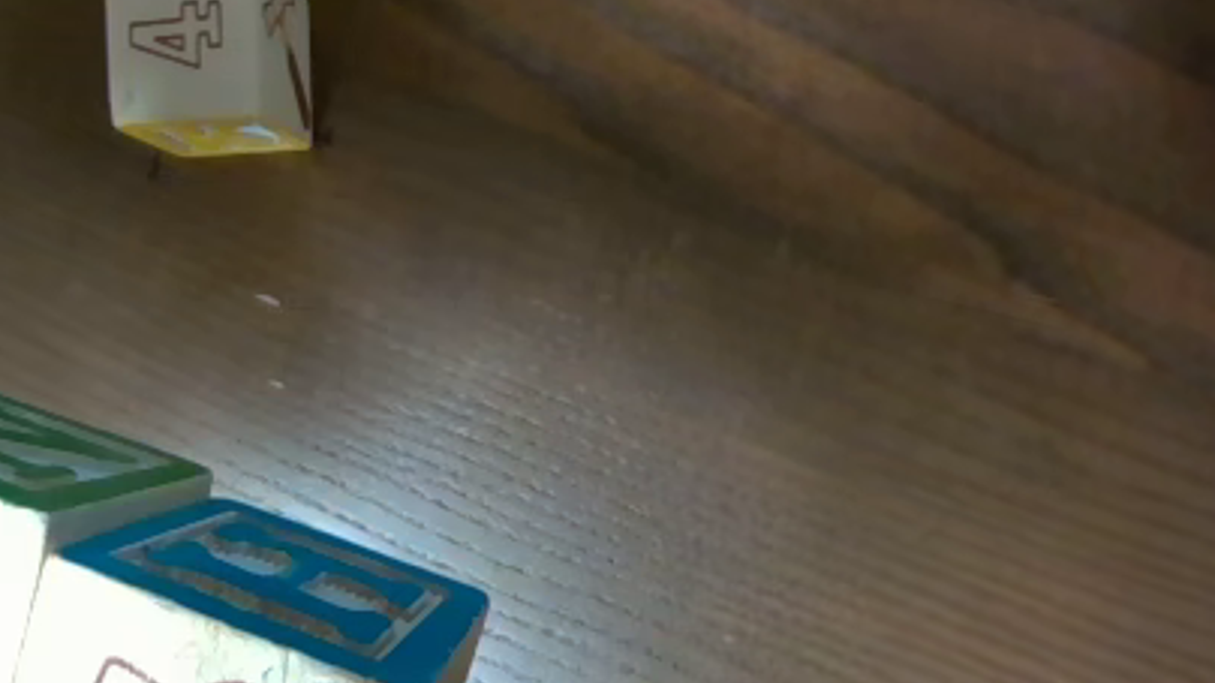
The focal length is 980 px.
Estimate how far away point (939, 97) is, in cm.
17.9
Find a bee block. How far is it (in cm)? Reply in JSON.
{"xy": [248, 651], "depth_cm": 7.5}
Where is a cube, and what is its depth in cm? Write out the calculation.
Position in the image: (206, 10)
Edge pixels: (108, 54), (309, 45)
Size in the image = √((309 − 108)² + (54 − 45)²) = 201 px
True size ≈ 3.7 cm
Depth = focal length × true size ÷ size in the image = 980 × 3.7 ÷ 201 = 18.0 cm
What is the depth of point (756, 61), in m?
0.18
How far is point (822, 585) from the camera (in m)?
0.19
